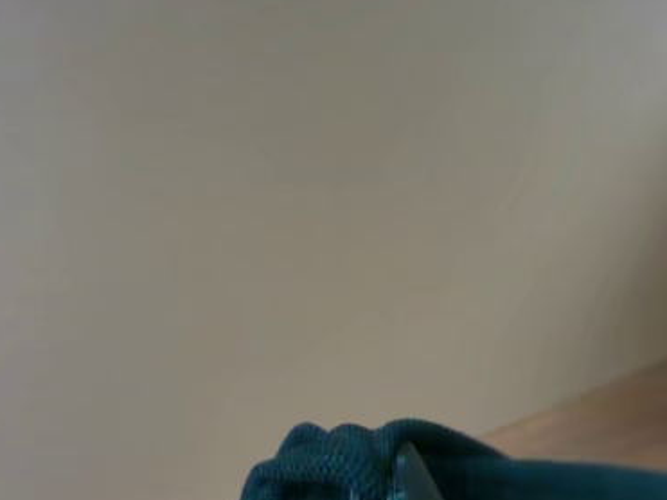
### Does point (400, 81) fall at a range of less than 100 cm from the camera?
Yes.

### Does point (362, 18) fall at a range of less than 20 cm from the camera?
No.

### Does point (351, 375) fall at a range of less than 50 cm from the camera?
No.

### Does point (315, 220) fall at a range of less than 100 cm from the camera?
Yes.

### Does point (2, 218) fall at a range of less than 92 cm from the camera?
Yes.

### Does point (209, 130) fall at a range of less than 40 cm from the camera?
No.

